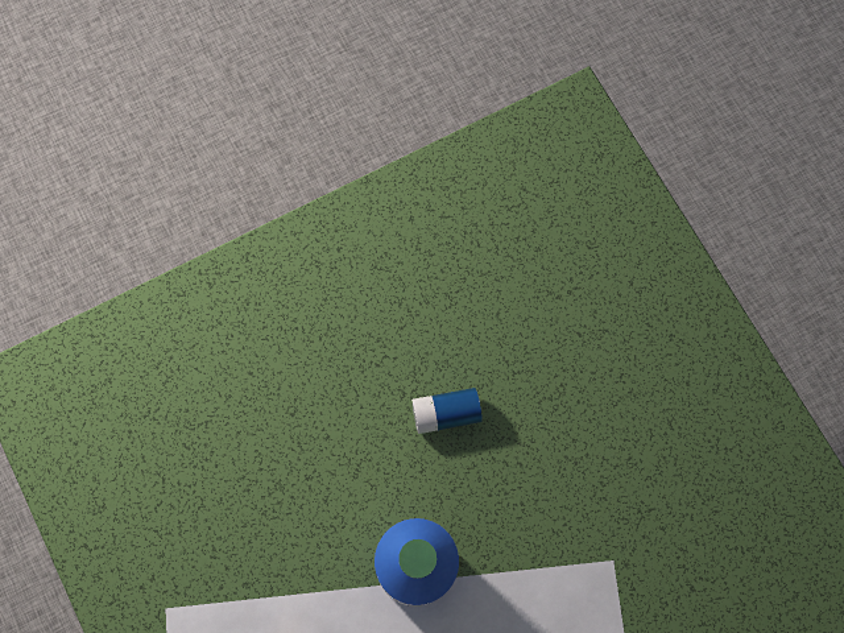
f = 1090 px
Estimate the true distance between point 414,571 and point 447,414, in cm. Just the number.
19.0
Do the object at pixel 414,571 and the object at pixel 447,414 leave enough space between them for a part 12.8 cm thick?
no
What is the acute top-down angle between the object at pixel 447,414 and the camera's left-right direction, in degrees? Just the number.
11
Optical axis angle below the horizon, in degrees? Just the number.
75
